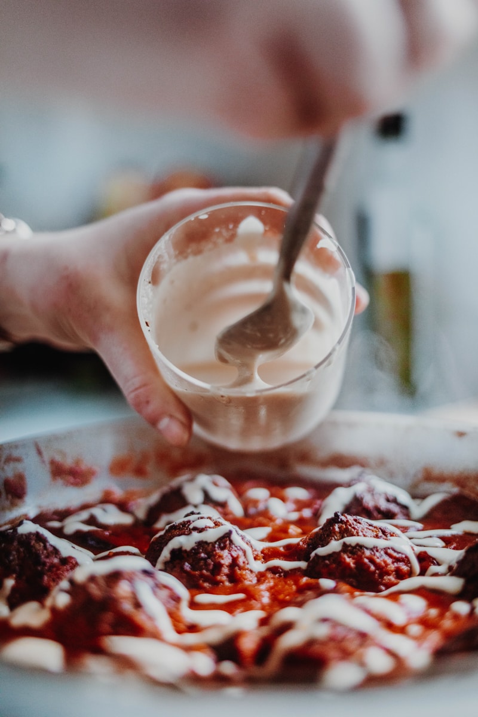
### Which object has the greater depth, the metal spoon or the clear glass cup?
the clear glass cup

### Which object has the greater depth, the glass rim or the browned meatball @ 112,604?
the glass rim

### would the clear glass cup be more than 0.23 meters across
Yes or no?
no

